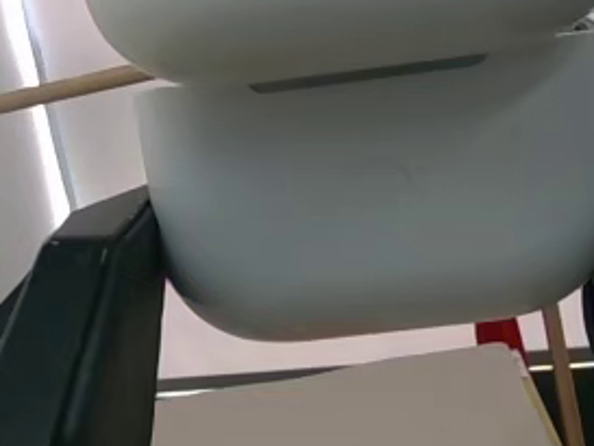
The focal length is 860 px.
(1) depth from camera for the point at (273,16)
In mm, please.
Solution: around 73 mm
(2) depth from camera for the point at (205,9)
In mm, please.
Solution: around 73 mm
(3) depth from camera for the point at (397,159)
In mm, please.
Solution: around 86 mm
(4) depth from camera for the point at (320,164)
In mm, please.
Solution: around 86 mm
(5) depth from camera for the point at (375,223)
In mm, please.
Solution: around 88 mm
